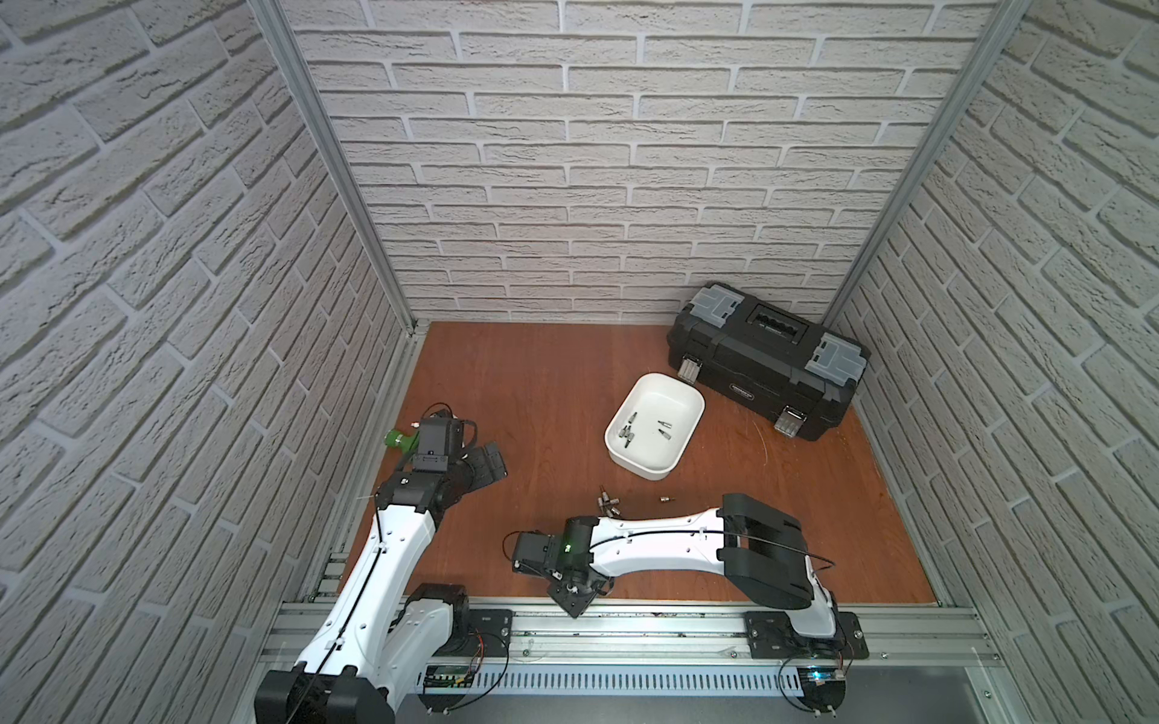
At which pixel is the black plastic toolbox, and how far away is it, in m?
(727, 339), 0.961 m
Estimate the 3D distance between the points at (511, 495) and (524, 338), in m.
0.44
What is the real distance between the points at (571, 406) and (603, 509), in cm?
26.9
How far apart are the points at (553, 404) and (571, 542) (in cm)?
49.7
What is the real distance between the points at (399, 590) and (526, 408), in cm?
58.8
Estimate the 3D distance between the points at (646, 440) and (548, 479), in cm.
23.7
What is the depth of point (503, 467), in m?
0.75
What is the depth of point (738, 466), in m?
0.96
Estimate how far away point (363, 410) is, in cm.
103.7
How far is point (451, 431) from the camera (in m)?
0.64
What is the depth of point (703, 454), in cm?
97.9
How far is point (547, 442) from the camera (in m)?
0.99
